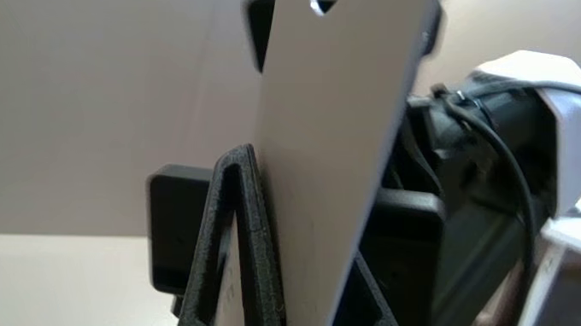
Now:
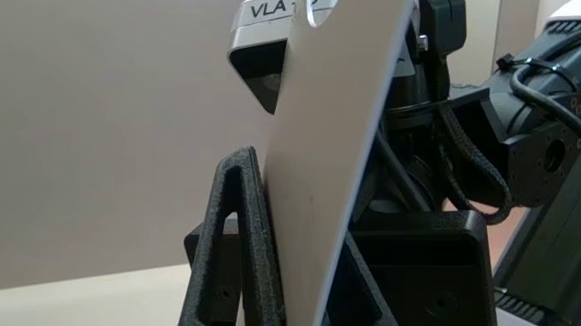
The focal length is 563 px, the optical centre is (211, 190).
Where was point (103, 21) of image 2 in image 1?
out of view
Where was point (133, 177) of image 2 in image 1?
[13, 135]
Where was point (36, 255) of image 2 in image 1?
out of view
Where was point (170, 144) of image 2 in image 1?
[59, 109]
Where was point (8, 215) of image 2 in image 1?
out of view
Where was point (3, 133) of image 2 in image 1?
out of view
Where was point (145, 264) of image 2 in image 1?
[8, 229]
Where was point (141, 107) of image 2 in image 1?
[35, 63]
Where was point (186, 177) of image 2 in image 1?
[69, 146]
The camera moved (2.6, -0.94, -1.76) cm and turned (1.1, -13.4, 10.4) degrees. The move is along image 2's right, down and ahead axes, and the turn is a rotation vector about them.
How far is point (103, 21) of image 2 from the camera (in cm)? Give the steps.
In image 1: out of view, so can't triangulate
Estimated depth ≈ 99.5 cm
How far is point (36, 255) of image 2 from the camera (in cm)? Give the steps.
In image 1: out of view, so can't triangulate
Estimated depth ≈ 107.7 cm
